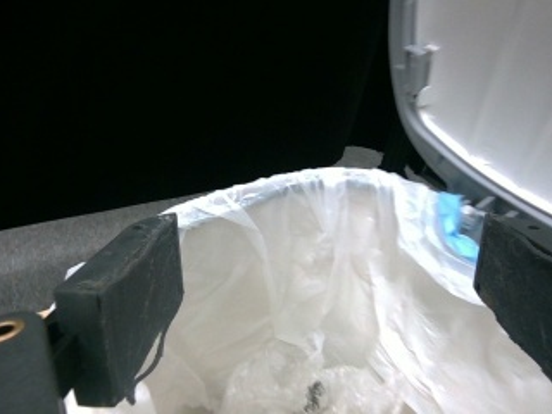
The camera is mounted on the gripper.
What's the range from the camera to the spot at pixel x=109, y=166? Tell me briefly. Estimated at 1057 millimetres.
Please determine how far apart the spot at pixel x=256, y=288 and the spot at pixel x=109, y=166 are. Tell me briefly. 925 millimetres or so.
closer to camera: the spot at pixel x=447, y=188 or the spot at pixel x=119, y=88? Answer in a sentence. It looks like the spot at pixel x=447, y=188 is nearer.
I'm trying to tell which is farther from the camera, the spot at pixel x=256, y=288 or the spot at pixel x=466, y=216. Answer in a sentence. The spot at pixel x=256, y=288 is further away.
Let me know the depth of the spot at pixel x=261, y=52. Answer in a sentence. It's about 823 millimetres away.
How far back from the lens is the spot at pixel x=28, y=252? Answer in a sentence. It's roughly 1257 millimetres from the lens.
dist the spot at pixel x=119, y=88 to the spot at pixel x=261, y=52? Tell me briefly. About 340 millimetres.
